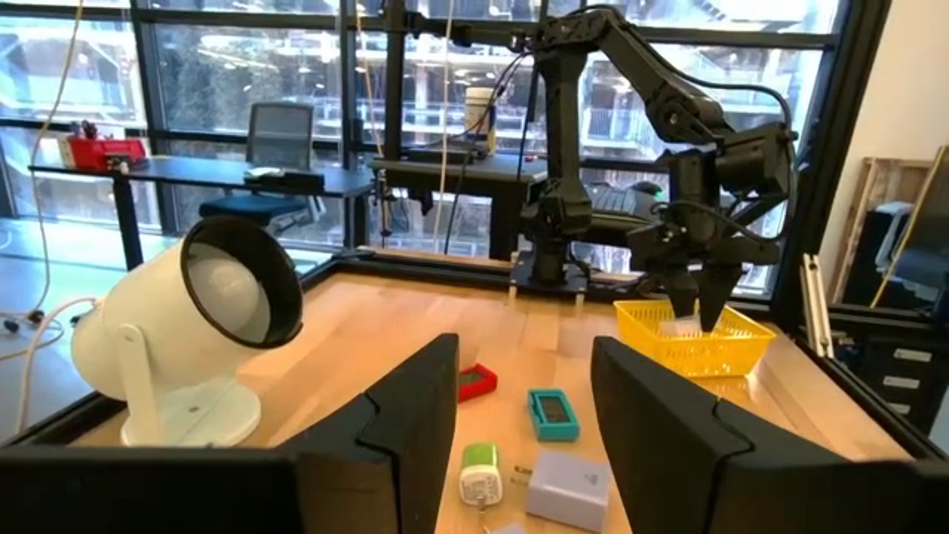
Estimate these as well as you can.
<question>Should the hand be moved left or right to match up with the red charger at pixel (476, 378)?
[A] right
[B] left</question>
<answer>B</answer>
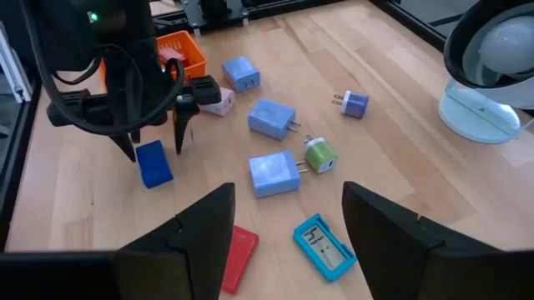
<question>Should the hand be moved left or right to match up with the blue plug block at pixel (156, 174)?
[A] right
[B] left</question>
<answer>B</answer>
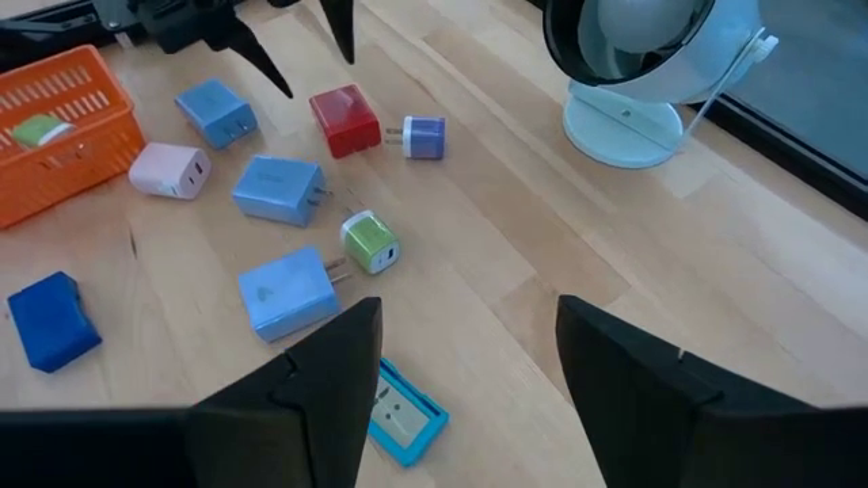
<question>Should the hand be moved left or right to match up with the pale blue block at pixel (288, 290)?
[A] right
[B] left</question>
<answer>B</answer>
